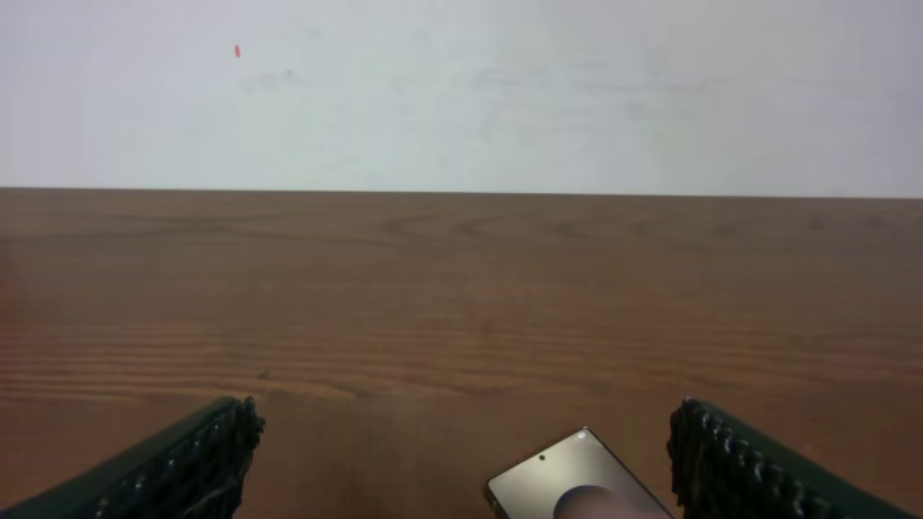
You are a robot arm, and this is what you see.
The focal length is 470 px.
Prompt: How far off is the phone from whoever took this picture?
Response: 256 mm

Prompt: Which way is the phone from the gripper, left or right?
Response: Right

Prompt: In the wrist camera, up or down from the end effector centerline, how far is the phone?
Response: 150 mm down

